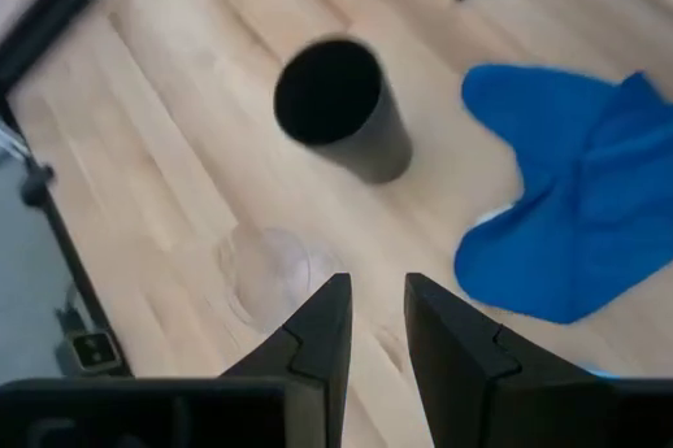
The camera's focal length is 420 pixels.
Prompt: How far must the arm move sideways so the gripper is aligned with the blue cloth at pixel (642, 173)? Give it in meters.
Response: Right 0.198 m.

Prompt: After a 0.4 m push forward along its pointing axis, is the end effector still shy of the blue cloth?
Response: Nope.

